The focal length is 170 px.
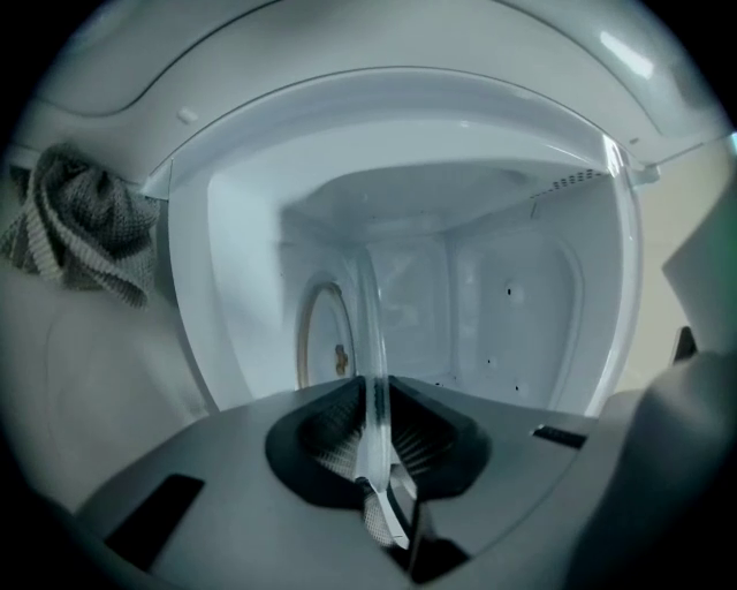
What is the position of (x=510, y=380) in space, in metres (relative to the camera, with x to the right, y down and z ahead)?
(0.165, 0.103, 0.159)

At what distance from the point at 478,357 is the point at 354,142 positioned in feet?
0.94

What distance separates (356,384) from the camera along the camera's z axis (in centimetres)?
9.6

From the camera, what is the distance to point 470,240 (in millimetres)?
204

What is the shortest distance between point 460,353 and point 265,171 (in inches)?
12.86

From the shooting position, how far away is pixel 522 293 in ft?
0.46

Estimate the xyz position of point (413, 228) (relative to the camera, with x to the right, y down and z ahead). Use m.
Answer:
(0.063, -0.094, 0.239)

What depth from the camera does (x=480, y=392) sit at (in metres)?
0.21

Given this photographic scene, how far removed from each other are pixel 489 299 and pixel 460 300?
0.211 feet

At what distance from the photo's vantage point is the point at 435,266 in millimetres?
277

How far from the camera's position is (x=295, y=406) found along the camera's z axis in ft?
0.22

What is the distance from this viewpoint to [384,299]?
289mm

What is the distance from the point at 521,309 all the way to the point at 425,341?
0.18m

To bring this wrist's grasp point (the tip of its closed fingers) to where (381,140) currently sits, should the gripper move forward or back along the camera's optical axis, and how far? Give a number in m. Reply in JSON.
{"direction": "back", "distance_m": 0.065}

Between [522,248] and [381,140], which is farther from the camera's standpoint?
[522,248]

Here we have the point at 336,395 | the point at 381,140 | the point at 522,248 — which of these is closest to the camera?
the point at 381,140

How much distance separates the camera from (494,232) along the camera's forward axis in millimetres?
154

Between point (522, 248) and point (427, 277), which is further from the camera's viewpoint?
point (427, 277)

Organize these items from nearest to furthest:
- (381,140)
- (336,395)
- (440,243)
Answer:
1. (381,140)
2. (336,395)
3. (440,243)

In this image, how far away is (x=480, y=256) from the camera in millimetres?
197

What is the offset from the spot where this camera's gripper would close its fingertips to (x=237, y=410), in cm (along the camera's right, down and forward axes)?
(-6.7, -0.1, -5.3)

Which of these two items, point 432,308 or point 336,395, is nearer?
point 336,395

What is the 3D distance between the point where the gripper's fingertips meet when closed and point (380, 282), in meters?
0.19

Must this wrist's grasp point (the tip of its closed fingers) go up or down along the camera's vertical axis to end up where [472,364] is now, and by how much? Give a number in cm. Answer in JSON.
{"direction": "down", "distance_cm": 5.9}

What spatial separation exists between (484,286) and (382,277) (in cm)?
15.2

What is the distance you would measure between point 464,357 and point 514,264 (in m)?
0.18

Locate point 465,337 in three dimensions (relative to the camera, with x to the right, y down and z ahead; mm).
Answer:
(155, 70, 258)
